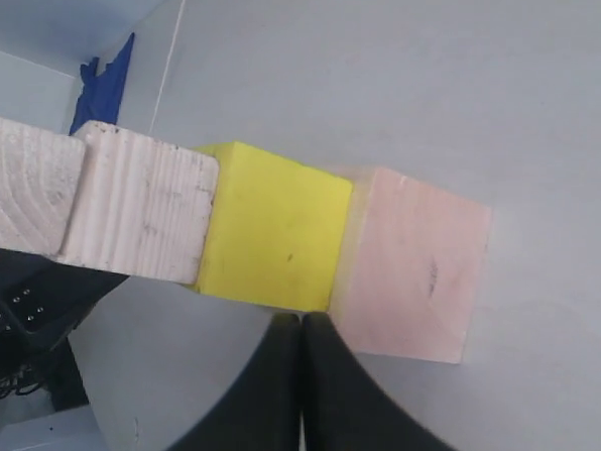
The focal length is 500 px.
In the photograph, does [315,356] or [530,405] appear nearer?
[315,356]

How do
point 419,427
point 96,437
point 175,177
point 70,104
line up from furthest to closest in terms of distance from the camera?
point 70,104 → point 96,437 → point 175,177 → point 419,427

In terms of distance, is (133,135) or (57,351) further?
(57,351)

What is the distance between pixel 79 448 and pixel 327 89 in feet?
4.001

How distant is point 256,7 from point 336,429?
1.843 feet

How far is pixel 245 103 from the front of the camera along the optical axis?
0.531m

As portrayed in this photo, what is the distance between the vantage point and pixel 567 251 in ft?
0.728

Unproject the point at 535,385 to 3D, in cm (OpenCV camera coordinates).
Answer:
(10.2, 6.9, 22.1)

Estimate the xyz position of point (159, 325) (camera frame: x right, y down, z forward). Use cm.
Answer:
(-16.9, 12.0, 60.2)

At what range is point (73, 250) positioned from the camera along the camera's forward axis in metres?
0.162

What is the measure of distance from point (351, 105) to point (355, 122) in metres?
0.018

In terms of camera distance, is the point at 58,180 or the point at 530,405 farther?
the point at 530,405

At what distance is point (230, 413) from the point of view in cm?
7.7

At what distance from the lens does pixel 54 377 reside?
1175 millimetres

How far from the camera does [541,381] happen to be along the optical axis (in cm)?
22.0

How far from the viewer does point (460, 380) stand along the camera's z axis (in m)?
0.251

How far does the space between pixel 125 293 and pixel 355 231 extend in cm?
60.9

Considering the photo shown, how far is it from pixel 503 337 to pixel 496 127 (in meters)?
0.108

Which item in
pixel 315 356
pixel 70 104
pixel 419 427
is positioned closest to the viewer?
pixel 419 427

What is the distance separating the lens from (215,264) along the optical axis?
0.184 meters

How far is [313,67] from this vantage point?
431 mm

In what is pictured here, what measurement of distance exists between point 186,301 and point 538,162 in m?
0.410

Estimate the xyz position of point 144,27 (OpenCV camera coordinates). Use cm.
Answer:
(-32.4, -41.1, 102.6)
